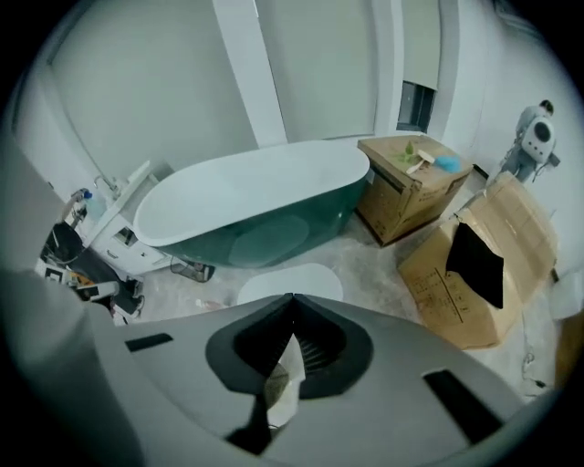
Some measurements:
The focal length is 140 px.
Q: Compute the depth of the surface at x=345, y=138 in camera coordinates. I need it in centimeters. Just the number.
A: 111.7
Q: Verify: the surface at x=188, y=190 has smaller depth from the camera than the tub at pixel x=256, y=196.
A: yep
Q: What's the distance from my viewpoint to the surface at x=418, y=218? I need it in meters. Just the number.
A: 0.725
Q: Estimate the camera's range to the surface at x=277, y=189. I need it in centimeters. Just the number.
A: 108.9
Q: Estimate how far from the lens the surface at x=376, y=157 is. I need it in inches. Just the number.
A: 26.3
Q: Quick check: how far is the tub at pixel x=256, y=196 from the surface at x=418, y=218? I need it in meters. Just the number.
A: 1.189
